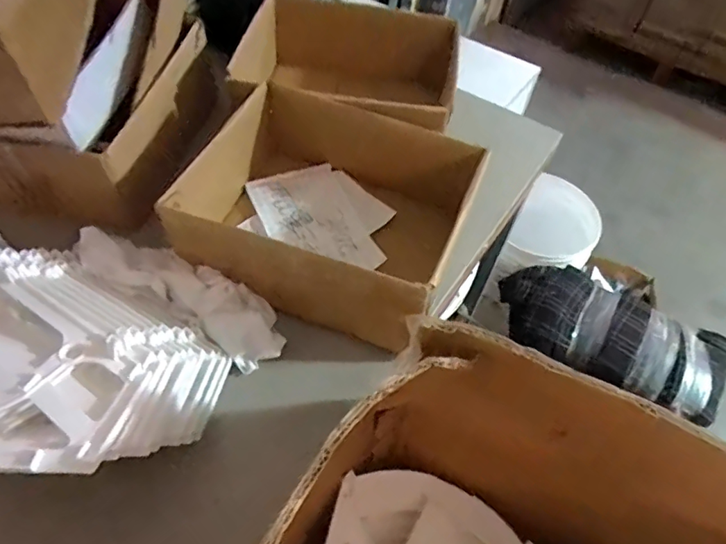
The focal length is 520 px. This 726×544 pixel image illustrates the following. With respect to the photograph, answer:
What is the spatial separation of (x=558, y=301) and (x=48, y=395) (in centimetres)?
82.2

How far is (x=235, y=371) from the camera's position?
0.569 m

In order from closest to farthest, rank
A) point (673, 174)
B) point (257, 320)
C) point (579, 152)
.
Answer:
1. point (257, 320)
2. point (673, 174)
3. point (579, 152)

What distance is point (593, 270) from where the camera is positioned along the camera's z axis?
1403 millimetres

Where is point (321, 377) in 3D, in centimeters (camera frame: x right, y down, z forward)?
(-4.7, 11.8, 57.9)

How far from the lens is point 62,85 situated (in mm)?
599

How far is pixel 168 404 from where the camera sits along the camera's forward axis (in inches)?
18.94

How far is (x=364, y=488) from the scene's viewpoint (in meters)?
0.578

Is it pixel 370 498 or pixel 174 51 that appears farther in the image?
pixel 174 51

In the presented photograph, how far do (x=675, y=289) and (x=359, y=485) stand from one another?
1.397 m

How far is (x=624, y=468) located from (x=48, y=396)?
0.614 m

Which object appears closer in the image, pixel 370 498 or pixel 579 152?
pixel 370 498

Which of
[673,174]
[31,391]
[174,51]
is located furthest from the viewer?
[673,174]

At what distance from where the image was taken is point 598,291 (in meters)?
1.008

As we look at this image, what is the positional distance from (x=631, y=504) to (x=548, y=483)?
0.091m

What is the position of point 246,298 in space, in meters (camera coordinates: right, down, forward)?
(-0.130, 0.030, 0.578)

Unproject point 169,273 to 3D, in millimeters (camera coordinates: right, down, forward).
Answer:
(-225, 2, 604)

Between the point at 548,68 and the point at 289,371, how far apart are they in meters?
2.378

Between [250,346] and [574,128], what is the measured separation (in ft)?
6.804

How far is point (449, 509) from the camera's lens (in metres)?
0.583

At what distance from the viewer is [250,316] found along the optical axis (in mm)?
565

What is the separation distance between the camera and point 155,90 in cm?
67.2

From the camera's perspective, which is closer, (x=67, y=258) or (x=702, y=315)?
(x=67, y=258)
